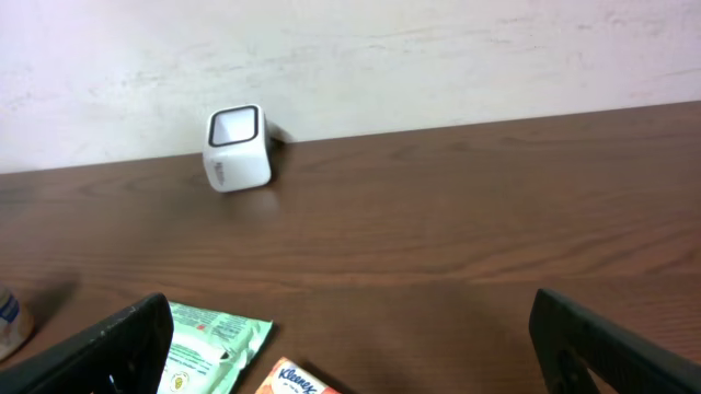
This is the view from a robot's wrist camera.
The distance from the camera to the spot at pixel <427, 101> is 0.564 m.
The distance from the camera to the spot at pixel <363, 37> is 0.523 m.
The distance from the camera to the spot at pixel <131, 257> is 0.407 m.
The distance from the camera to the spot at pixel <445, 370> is 0.241 m.
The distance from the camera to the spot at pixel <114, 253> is 0.421 m.
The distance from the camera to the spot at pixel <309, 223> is 0.409 m.
